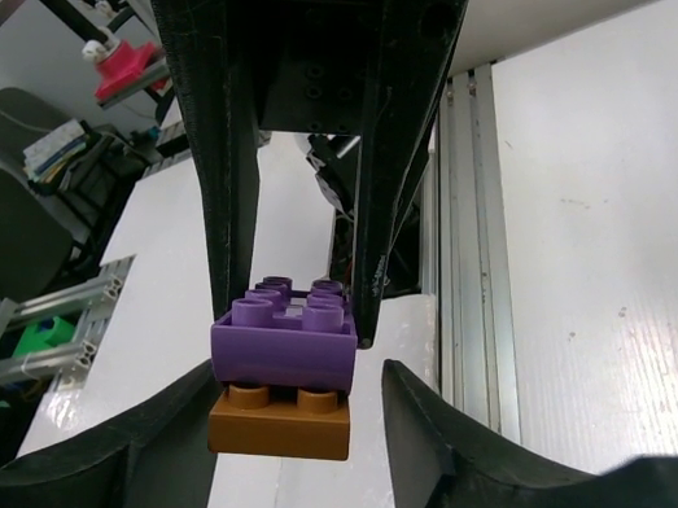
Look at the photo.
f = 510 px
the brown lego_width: 0.015 meters.
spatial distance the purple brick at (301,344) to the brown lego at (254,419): 0.020 meters.
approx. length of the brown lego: 0.031 meters.
